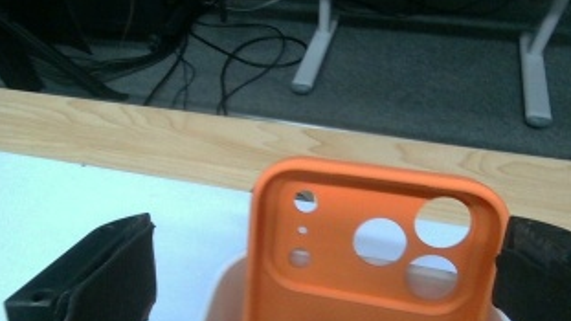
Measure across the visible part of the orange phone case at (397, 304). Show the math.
Real size ≈ 7.7 cm
Opposite edges: (247, 293), (487, 312)
Size in the image = sqrt((487 - 247)^2 + (312 - 293)^2) = 241 px
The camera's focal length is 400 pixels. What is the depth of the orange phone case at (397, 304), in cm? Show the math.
Depth = focal length * real size / size in the image = 400 * 7.7 / 241 = 12.8 cm
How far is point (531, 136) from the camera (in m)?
1.196
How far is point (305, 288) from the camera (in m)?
0.139
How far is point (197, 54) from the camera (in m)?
1.538
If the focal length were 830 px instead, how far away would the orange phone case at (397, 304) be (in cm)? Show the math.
Depth = focal length * real size / size in the image = 830 * 7.7 / 241 = 26.5 cm
